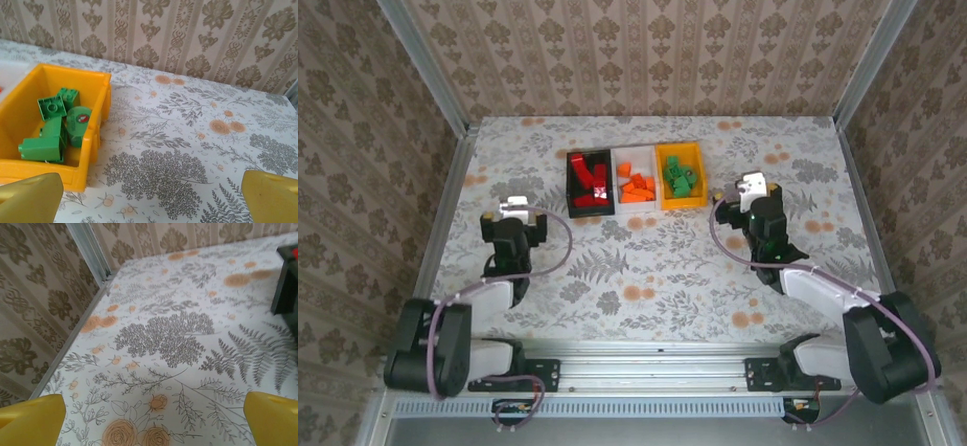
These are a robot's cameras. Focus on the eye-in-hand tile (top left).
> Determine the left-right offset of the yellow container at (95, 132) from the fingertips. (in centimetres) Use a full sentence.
I need to move sideways to line up with the yellow container at (95, 132), and the move is 6.7 cm left.
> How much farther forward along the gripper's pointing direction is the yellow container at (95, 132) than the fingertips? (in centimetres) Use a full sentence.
Counting only the direction the gripper points, the yellow container at (95, 132) is ahead of the jaw tips by 12.2 cm.
